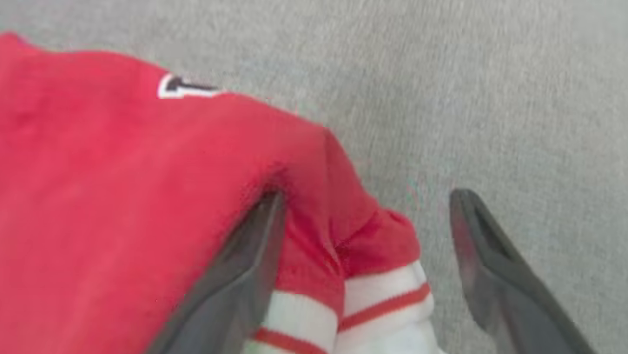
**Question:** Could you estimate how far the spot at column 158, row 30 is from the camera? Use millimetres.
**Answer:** roughly 197 mm

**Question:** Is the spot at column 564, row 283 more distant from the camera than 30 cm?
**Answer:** no

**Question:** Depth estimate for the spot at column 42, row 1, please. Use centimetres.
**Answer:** roughly 20.0 cm

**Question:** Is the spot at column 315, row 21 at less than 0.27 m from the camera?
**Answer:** yes

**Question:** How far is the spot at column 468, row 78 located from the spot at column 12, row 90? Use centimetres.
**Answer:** roughly 18.9 cm

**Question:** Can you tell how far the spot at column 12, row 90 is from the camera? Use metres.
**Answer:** roughly 0.140 m

